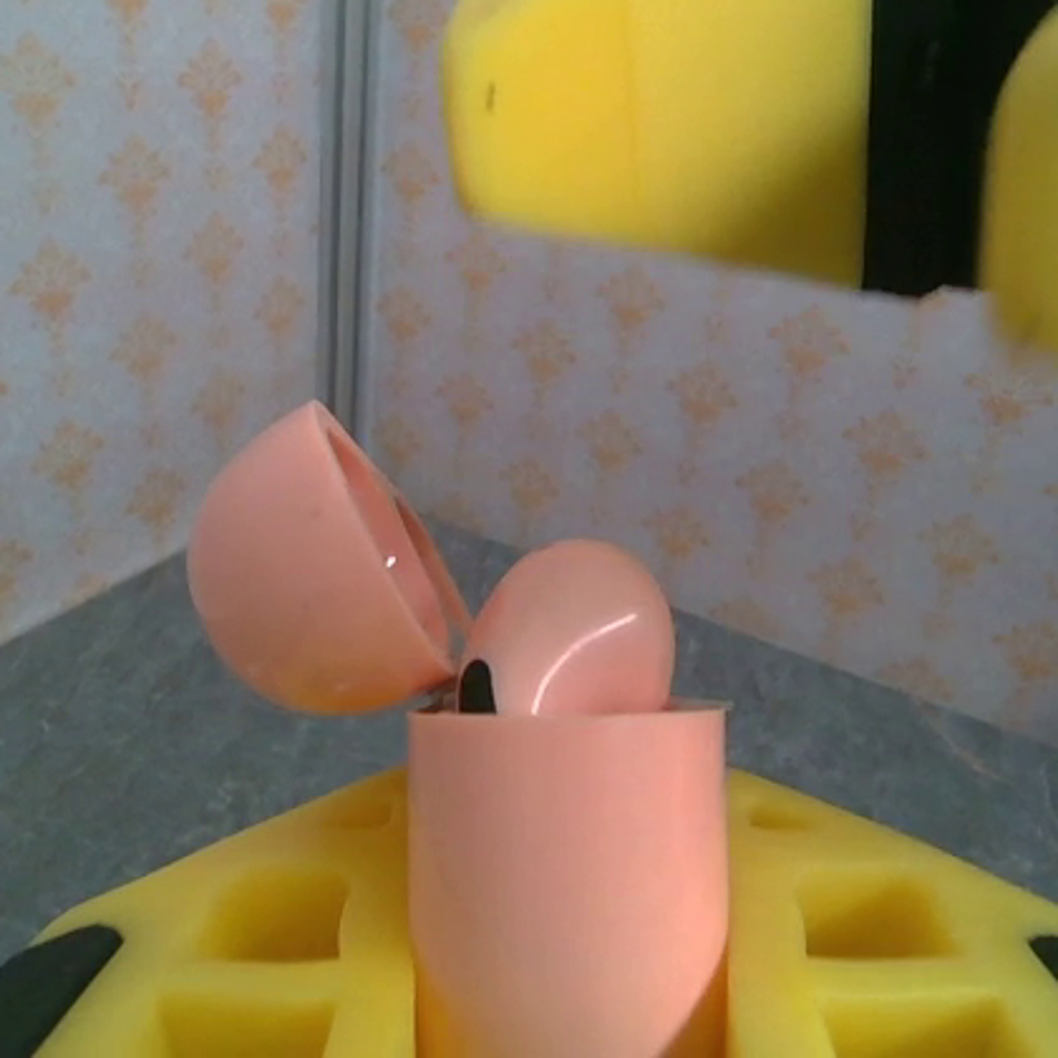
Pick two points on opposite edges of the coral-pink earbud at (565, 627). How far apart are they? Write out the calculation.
Actual size ~ 1.4 cm
Endpoints: (474, 627), (671, 627)
Apparent size = 671 - 474 = 197 px
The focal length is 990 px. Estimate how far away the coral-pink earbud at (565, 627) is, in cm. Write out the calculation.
Depth = focal length * actual size / apparent size = 990 * 1.4 / 197 = 7.0 cm
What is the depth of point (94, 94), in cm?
63.0
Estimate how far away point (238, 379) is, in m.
0.82
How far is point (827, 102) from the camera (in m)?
0.11
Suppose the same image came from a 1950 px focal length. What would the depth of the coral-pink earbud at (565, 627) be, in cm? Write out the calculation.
Depth = focal length * actual size / apparent size = 1950 * 1.4 / 197 = 13.9 cm
